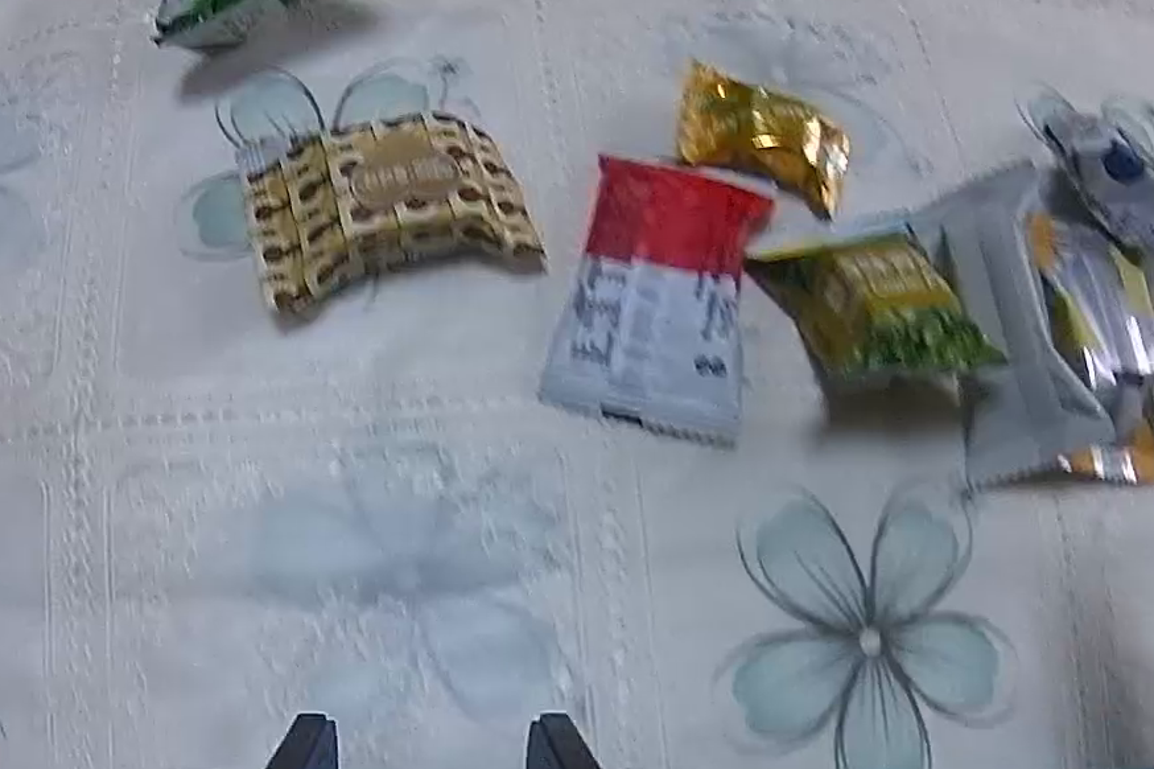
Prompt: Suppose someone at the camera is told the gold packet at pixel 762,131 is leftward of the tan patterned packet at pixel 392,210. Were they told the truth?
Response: no

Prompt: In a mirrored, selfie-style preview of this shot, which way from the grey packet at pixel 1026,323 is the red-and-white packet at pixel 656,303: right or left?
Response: right

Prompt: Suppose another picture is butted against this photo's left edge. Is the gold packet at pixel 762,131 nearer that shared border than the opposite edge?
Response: no

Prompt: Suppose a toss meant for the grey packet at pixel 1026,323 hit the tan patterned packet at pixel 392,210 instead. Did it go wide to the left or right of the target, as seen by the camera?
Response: left

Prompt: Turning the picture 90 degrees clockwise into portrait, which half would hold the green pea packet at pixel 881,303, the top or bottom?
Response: bottom

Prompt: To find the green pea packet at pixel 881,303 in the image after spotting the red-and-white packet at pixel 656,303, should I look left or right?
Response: right

